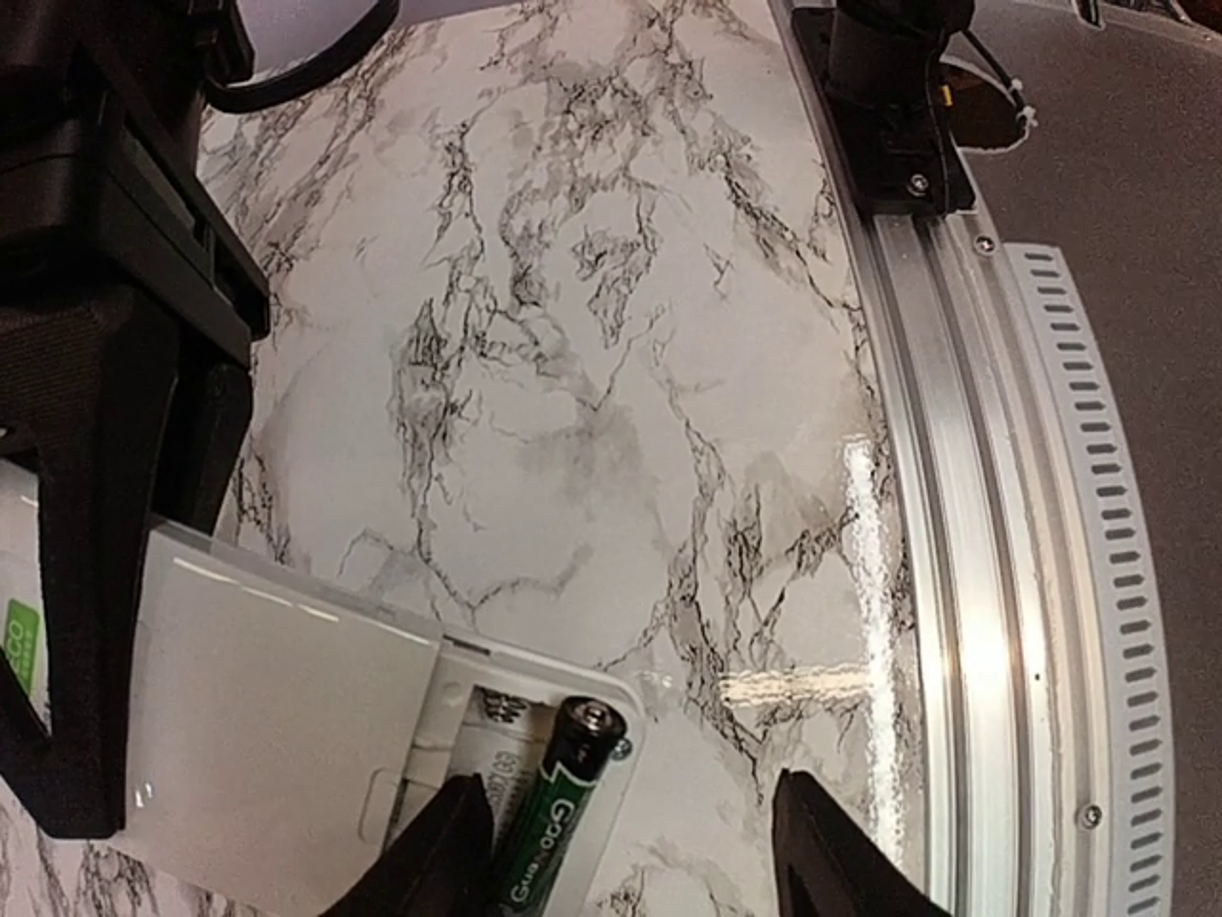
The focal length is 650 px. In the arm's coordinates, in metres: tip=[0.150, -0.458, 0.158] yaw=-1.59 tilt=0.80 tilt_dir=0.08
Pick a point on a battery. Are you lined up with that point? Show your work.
Battery: pixel (587, 730)
Going straight down, the gripper lands at: (629, 807)
Gap right in the image ≈ -0.004 m
Gap up in the image ≈ 0.013 m
Image right, in the arm's axes = (cos(yaw), sin(yaw)) = (cos(-1.59), sin(-1.59)) = (-0.019, -1.000)
Image up, in the arm's axes = (-sin(yaw), cos(yaw)) = (1.000, -0.019)
Move = gap right × image right + gap up × image up = -0.004 × (-0.019, -1.000) + 0.013 × (1.000, -0.019) = (0.013, 0.004) m
Target = tip + move = (0.150, -0.458) + (0.013, 0.004) = (0.163, -0.454) m
Distance to move = √(0.013² + 0.004²) = 0.014 m
Lined up (within 0.02 m)? 0.014 < 0.02, so yes
